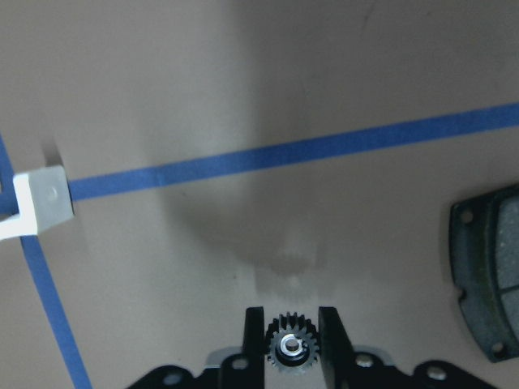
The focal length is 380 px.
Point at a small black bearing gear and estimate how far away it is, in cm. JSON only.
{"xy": [293, 344], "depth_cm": 15.4}
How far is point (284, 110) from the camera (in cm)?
16.2
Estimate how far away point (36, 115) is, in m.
0.165
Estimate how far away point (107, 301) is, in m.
0.189
